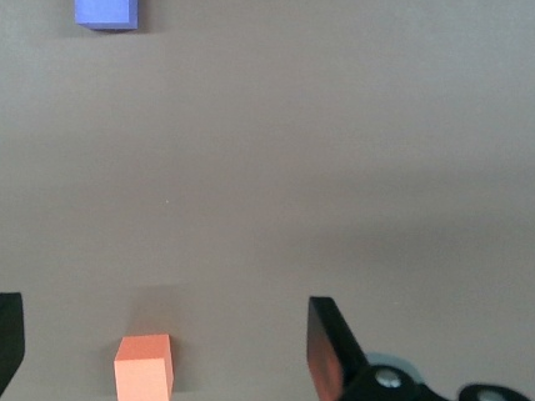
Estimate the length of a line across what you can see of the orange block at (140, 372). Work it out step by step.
Actual span ≈ 7.1 cm
Opposite edges: (114, 372), (173, 372)
Span in the image = 173 − 114 = 59 px
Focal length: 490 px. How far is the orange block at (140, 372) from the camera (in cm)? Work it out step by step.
Distance = focal length × actual span ÷ span in the image = 490 × 7.1 ÷ 59 = 59.0 cm
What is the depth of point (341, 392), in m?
0.11
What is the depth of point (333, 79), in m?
0.59
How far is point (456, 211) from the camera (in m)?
0.60
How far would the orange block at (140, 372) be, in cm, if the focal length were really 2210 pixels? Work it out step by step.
Distance = focal length × actual span ÷ span in the image = 2210 × 7.1 ÷ 59 = 265.9 cm
